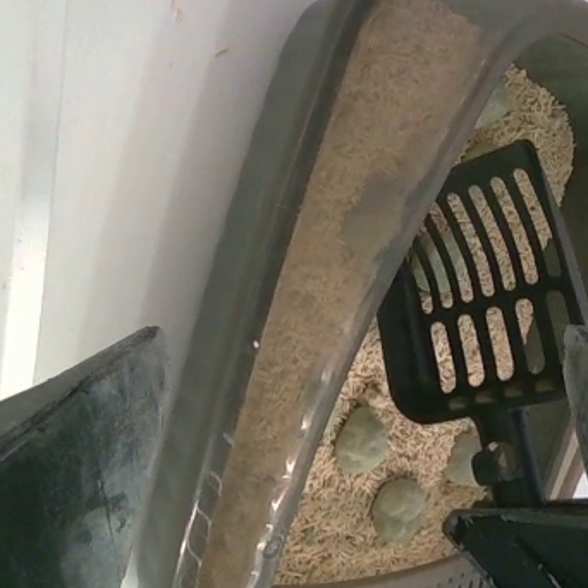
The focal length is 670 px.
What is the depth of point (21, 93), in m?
0.156
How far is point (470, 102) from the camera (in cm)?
21.7
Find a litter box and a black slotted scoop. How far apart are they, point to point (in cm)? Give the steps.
Litter box: at (394, 62), depth ≈ 22.9 cm
Black slotted scoop: at (485, 294), depth ≈ 29.5 cm
Difference across the image ≈ 9.3 cm
Depth difference = 29.5 - 22.9 = 6.6 cm
Distance = √(difference across the image² + depth difference²) = √(9.3² + 6.6²) = 11.4 cm
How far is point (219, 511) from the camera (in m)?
0.240
